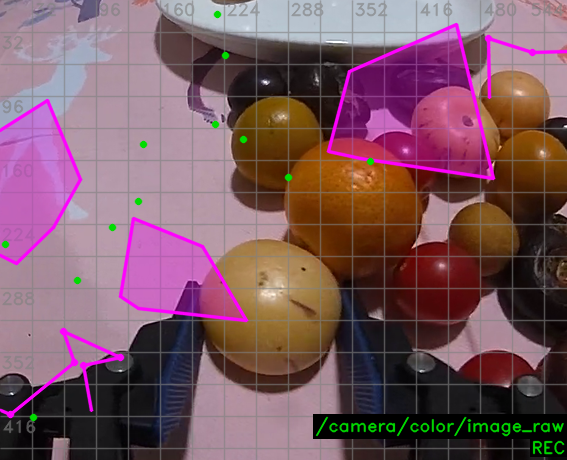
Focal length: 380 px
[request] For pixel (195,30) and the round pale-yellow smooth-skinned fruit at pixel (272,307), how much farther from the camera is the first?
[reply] 83 mm
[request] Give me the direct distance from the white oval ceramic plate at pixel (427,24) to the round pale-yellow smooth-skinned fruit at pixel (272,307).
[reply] 238 mm
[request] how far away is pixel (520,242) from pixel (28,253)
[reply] 203 mm
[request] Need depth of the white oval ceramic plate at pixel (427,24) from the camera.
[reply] 228 mm
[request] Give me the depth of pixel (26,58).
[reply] 243 mm
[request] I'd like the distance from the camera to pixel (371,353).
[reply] 86 mm
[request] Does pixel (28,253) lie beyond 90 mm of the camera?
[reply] yes
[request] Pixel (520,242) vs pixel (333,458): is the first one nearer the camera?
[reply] no
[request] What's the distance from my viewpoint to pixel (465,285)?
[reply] 107 mm
